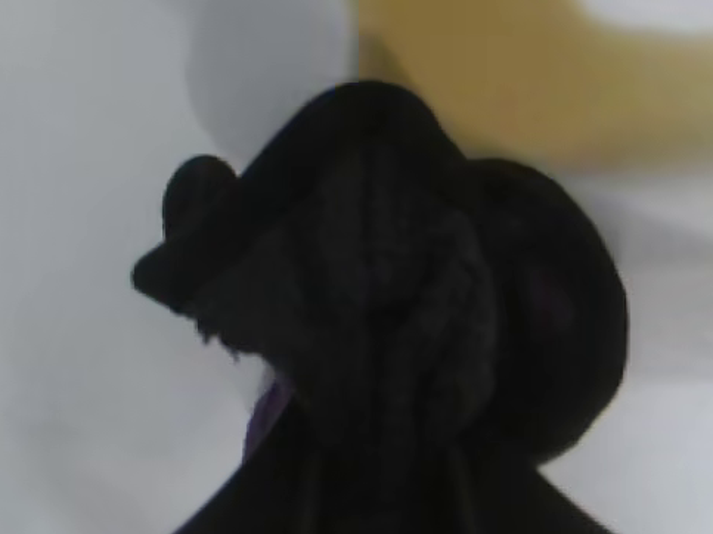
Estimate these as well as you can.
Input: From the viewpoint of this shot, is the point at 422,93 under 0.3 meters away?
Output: yep
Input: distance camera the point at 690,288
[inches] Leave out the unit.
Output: 5.6
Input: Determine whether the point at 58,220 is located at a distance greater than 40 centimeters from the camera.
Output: nope
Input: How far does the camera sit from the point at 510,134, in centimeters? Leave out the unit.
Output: 14.5
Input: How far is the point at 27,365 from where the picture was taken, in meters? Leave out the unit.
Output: 0.184
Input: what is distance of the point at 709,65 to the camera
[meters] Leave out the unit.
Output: 0.134
